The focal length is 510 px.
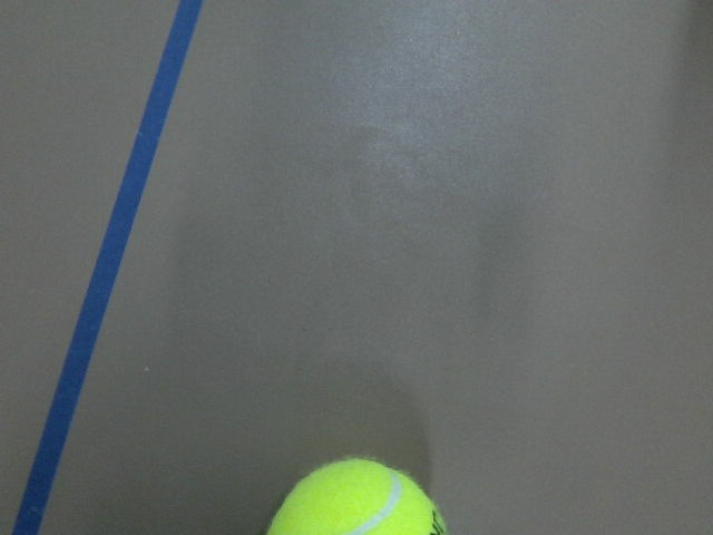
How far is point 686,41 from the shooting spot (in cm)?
25.7

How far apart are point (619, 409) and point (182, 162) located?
23.1 cm

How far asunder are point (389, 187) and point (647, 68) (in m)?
0.144

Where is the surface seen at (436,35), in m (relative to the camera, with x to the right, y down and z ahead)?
(0.038, -0.111, 0.247)

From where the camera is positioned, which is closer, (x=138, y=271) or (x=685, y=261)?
(x=138, y=271)

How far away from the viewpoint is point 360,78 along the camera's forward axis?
242mm

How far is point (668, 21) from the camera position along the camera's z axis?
25.7 centimetres

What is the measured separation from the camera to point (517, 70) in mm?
249

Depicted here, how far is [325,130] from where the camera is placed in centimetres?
23.8

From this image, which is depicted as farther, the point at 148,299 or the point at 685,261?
the point at 685,261

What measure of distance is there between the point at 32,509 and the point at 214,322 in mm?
107

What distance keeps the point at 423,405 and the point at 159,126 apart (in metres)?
0.173

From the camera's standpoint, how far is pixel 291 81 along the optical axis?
23.9cm

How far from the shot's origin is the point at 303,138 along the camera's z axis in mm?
237

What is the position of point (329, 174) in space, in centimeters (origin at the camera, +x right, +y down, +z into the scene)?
(-1.3, -4.2, 23.7)

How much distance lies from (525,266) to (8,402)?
0.772 feet

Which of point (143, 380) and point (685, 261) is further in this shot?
point (685, 261)

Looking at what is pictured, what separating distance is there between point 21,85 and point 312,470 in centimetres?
21.5

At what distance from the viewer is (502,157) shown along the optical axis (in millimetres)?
244

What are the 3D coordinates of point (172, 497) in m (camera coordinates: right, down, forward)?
(-0.079, 0.099, 0.220)

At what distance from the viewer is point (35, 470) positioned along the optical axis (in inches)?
8.51
